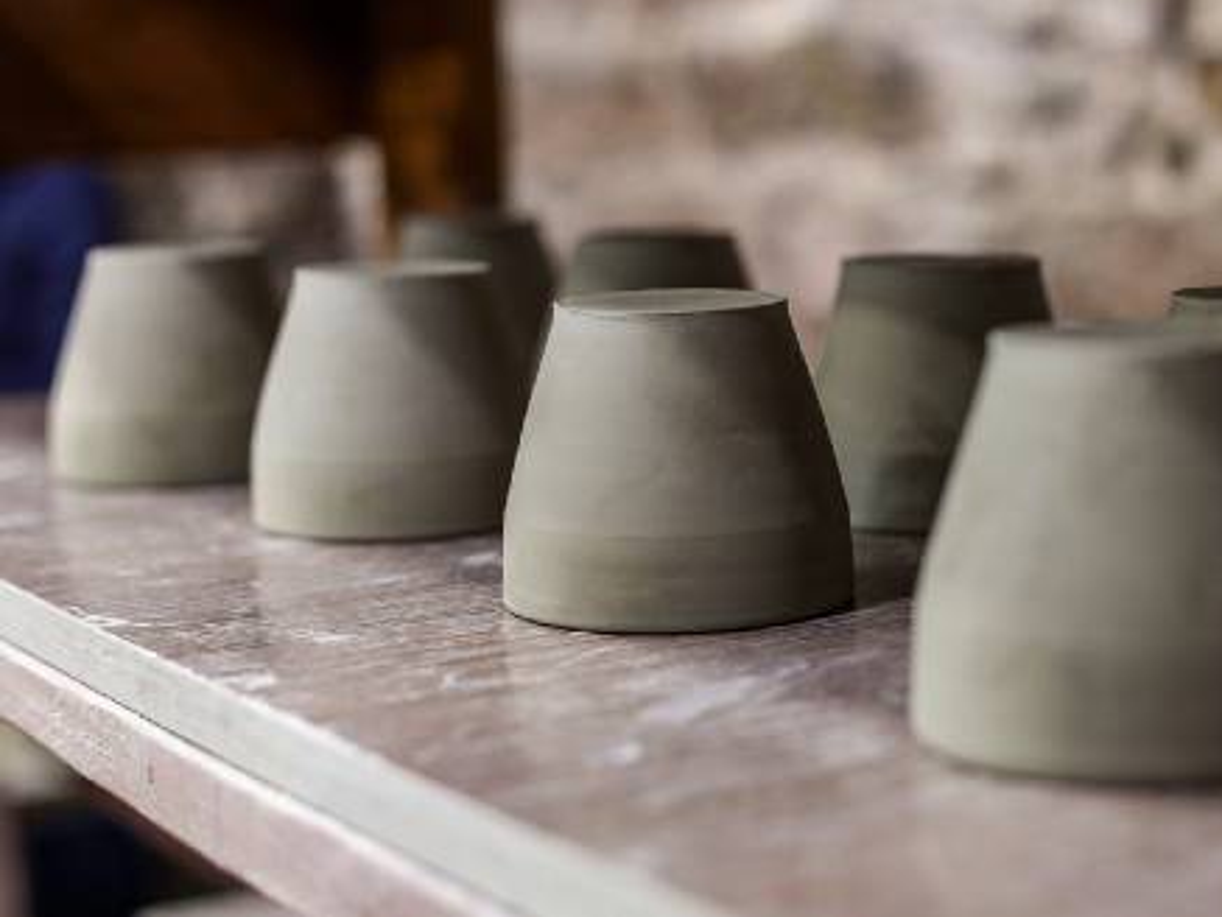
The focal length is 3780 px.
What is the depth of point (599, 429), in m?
1.04
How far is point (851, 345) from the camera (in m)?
1.17
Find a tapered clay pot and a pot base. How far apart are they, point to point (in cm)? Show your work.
Tapered clay pot: at (1142, 563), depth ≈ 88.8 cm
Pot base: at (378, 499), depth ≈ 119.7 cm
Gap in the image plane ≈ 21.1 cm
Depth gap = 119.7 - 88.8 = 30.9 cm
Straight-line distance = sqrt(gap in the image plane^2 + depth gap^2) = sqrt(21.1^2 + 30.9^2) = 37.4 cm
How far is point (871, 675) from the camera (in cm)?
99.3
